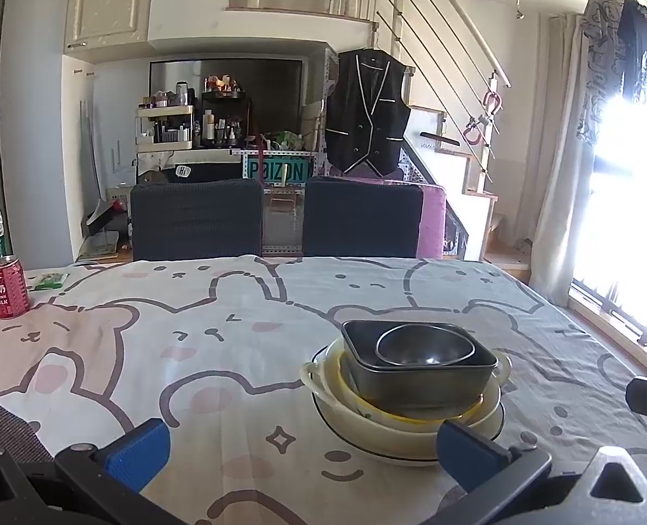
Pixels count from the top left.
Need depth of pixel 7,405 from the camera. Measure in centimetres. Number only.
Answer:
33.8
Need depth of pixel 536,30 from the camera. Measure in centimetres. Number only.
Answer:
260.5
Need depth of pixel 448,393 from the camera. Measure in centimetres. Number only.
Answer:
33.0
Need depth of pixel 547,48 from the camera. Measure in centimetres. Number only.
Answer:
262.9
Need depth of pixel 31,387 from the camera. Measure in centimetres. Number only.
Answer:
37.7
